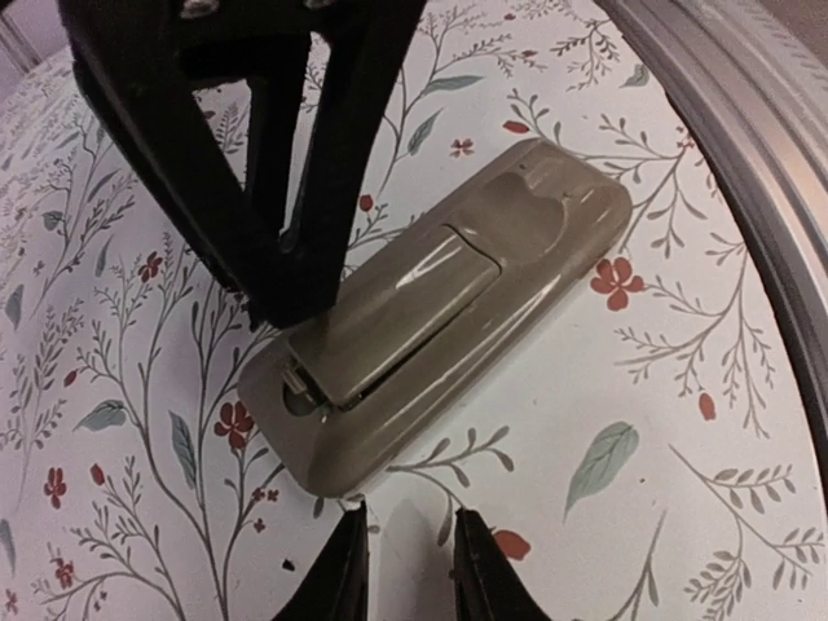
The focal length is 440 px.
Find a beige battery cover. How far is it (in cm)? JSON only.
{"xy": [352, 382], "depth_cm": 10.3}
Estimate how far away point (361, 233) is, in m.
0.16
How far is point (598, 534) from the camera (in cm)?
10.0
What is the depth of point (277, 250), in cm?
8.0
